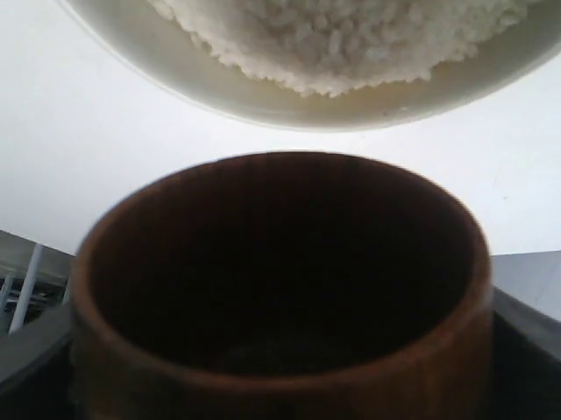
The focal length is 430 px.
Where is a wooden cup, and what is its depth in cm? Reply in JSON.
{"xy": [263, 393], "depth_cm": 5.5}
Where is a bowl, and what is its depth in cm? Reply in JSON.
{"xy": [218, 87], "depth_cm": 13.7}
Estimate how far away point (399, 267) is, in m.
0.107
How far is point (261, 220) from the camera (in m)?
0.115
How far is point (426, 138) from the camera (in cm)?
22.4
